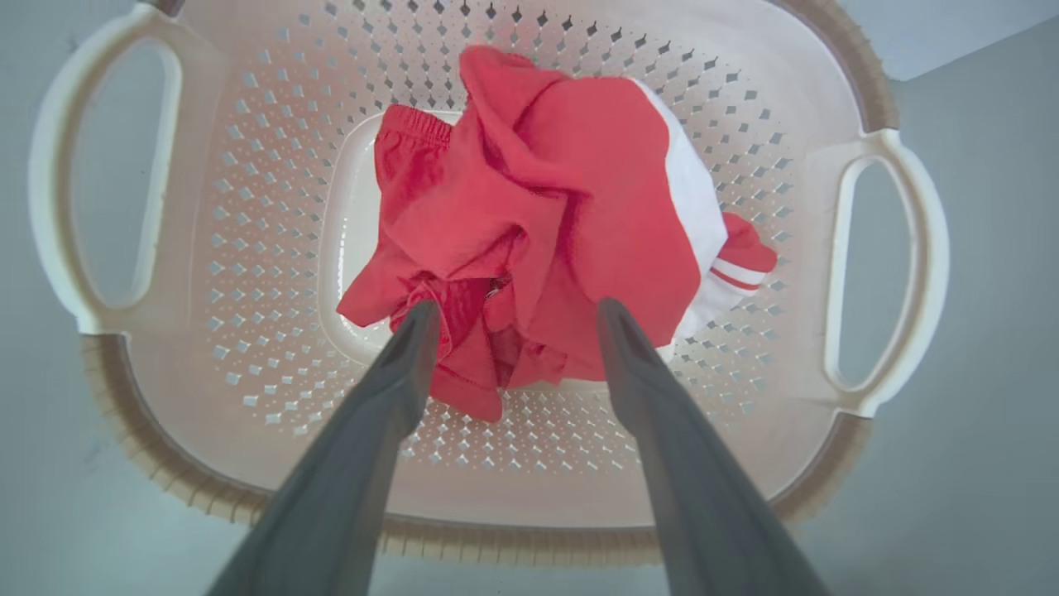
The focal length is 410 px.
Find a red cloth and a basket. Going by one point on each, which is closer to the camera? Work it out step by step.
Red cloth: pixel (531, 228), depth ≈ 15.3 cm
Basket: pixel (226, 357), depth ≈ 17.8 cm
Depths: 15.3 < 17.8
Closer to the camera: red cloth
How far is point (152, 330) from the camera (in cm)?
14.8
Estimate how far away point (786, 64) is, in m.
0.18
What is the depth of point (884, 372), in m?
0.15
